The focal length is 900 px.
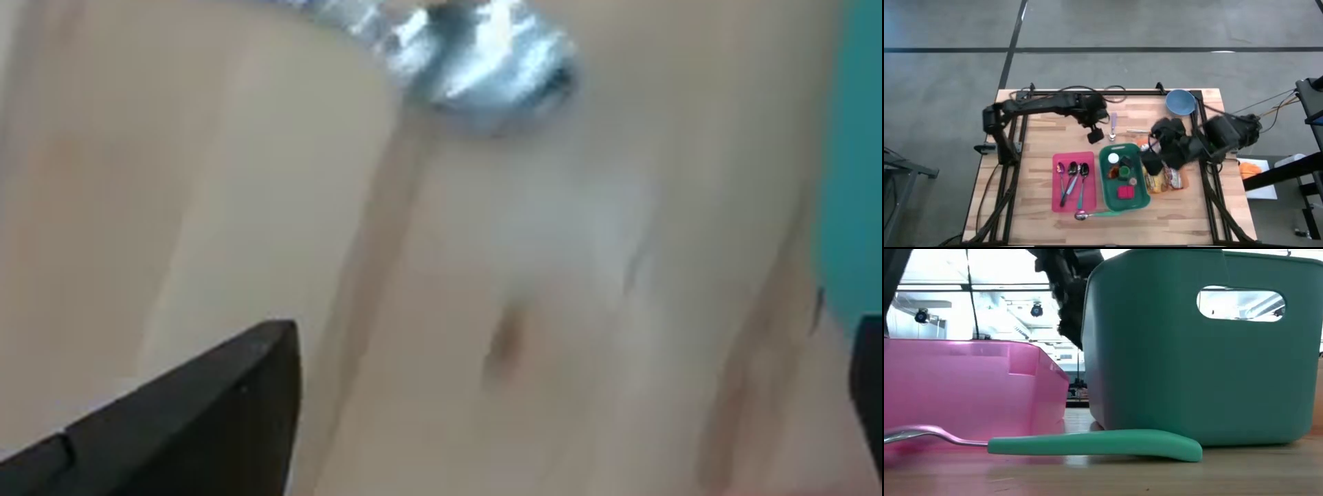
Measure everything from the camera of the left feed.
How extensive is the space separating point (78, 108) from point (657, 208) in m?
0.154

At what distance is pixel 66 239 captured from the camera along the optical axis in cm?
23.3

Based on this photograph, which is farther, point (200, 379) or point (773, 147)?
point (773, 147)

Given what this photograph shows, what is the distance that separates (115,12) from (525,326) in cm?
13.5

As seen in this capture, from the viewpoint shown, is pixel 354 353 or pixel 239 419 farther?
pixel 354 353

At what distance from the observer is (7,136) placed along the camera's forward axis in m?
0.232

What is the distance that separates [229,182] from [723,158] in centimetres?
13.3

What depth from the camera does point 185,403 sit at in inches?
3.27

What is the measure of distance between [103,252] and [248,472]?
0.517 ft

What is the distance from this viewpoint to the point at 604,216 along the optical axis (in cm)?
24.0

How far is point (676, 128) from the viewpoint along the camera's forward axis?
240mm

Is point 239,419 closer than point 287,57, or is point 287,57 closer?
point 239,419

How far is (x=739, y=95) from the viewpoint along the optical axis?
24.1cm

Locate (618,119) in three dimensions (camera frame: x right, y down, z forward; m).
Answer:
(0.049, -0.035, 0.240)

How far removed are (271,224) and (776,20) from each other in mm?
149

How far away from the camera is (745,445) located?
24.3 cm

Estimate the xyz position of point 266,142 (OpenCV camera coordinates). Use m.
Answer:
(-0.045, -0.028, 0.235)

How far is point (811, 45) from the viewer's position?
0.793ft

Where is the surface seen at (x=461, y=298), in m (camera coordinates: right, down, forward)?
(0.006, 0.013, 0.238)

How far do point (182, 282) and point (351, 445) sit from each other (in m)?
0.060

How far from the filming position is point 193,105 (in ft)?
0.768
